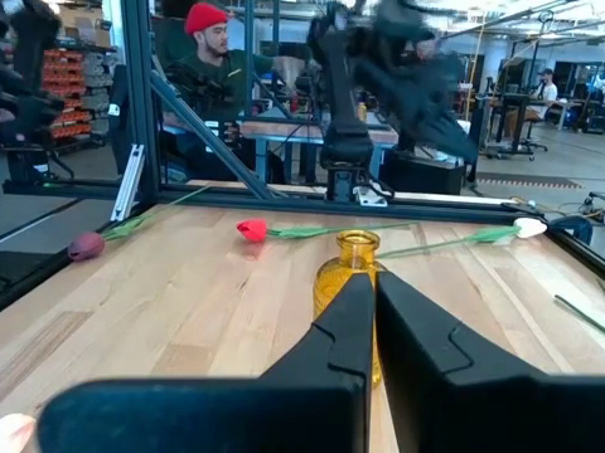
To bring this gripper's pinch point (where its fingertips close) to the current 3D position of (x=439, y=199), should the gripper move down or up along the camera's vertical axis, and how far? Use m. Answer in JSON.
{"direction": "up", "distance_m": 0.075}

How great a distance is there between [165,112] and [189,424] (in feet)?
2.698

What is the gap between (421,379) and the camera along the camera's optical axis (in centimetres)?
6.8

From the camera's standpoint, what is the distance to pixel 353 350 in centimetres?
6.5

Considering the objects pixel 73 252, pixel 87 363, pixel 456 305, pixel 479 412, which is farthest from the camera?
pixel 73 252

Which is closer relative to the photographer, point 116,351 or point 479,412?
point 479,412

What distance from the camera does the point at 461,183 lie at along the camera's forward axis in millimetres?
2745

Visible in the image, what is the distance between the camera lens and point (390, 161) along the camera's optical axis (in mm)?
2936

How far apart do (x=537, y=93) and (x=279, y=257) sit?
5391 millimetres

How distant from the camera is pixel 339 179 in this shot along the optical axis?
0.767 m

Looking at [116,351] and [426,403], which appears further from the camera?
[116,351]

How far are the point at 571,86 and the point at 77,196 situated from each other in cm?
559.4

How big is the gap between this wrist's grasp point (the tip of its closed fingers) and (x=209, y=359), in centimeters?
30.5

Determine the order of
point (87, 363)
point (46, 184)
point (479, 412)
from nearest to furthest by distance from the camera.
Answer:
point (479, 412)
point (87, 363)
point (46, 184)

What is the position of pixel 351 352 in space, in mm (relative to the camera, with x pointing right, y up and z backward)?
(8, -20, -64)

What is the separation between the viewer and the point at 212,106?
233.9 centimetres

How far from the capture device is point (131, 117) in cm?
74.4

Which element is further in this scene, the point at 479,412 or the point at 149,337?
the point at 149,337

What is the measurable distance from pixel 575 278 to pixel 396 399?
59.7cm

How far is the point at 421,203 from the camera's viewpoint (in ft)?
2.702

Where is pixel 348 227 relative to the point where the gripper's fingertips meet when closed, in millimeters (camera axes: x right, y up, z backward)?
(64, 17, -607)

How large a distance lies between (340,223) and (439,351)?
674mm

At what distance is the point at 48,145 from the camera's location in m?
0.839

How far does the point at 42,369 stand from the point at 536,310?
1.675 feet

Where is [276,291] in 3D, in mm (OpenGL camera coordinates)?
(-30, -78, -498)

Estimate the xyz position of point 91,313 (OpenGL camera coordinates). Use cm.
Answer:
(-22.0, -9.2, -44.1)

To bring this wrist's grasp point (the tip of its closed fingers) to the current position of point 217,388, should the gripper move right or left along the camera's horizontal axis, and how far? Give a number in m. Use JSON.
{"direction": "left", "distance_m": 0.024}
